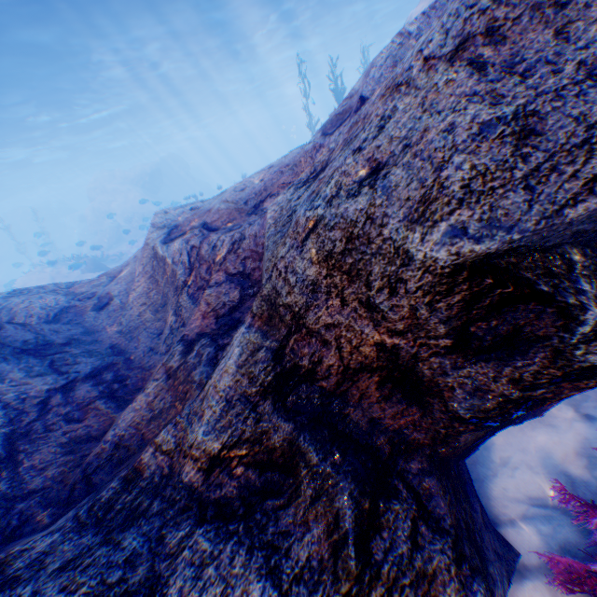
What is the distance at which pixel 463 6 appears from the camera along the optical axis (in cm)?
169

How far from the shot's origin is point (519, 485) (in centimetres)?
301

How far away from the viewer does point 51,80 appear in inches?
708

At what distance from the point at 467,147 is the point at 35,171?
173ft

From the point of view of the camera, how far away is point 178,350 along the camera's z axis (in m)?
3.16

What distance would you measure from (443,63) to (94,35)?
21.3m

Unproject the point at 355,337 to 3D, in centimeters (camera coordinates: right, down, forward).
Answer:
(33, 23, 174)

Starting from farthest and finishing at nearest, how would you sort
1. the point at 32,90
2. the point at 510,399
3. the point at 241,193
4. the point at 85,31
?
1. the point at 32,90
2. the point at 85,31
3. the point at 241,193
4. the point at 510,399

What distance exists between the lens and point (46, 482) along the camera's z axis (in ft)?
8.76

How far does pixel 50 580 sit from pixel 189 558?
692 millimetres

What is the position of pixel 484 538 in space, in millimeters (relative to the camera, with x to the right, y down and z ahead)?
(1633, 2108, 2619)

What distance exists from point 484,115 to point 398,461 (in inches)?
80.4

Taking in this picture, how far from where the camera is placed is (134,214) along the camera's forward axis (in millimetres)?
30375

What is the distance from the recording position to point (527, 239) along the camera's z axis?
4.44 ft

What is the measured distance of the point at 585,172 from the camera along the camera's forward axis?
1.32 metres

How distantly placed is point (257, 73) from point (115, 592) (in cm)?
3916

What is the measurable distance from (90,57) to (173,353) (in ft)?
74.0

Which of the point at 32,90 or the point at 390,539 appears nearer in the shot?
the point at 390,539

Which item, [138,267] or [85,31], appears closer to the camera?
[138,267]

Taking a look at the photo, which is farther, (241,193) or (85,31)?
(85,31)

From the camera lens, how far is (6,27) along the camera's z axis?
12.5 m

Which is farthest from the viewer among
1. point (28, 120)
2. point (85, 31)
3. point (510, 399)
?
point (28, 120)

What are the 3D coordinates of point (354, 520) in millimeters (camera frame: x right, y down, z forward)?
(304, 1213, 1634)
